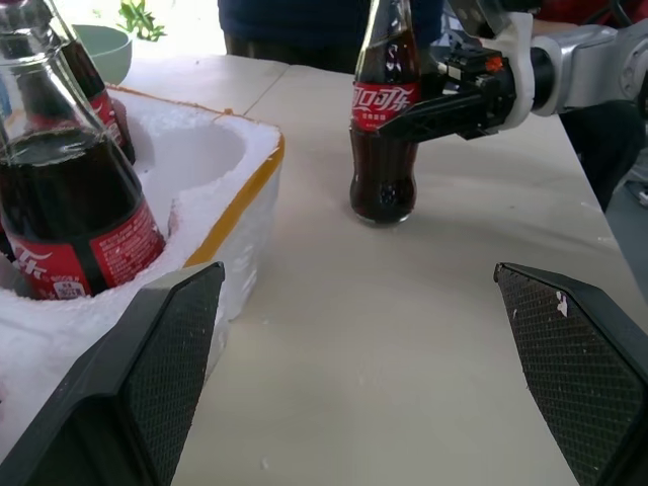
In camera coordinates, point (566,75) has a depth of 0.295 m.
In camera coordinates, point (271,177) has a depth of 0.243 m.
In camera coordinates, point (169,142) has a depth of 0.248 m.
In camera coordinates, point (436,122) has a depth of 0.278 m.
